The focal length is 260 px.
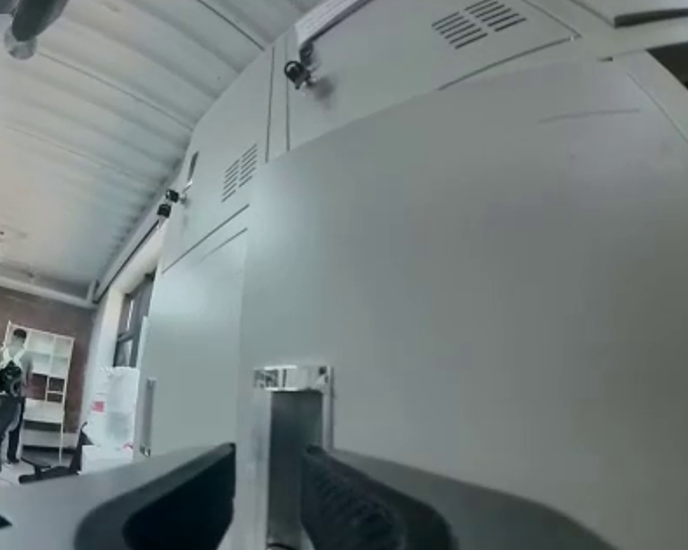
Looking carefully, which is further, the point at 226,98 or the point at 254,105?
the point at 226,98

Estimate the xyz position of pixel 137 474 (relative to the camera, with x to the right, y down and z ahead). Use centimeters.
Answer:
(-5.9, 6.0, 4.9)

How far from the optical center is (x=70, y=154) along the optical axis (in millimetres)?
1288

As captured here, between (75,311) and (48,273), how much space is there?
76.9 centimetres

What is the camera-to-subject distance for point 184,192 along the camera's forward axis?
42.4 centimetres

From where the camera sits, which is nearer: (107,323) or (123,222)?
(123,222)

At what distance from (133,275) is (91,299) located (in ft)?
4.611

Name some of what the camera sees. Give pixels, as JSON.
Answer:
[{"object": "handle", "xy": [294, 463]}]

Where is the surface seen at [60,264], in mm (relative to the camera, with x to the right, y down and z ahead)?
(-3838, -309, 2321)

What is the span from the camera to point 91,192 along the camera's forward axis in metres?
1.660

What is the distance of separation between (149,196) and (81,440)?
2059 mm

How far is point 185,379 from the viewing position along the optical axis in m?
0.226

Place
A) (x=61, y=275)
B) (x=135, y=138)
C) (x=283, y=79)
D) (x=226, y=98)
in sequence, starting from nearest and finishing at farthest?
(x=283, y=79), (x=226, y=98), (x=135, y=138), (x=61, y=275)

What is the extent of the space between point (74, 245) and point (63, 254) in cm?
35.0

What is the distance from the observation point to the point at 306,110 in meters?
0.267

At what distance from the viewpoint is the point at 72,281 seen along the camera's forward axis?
2723mm

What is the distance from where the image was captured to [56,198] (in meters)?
1.528

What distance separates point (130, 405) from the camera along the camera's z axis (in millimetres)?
944
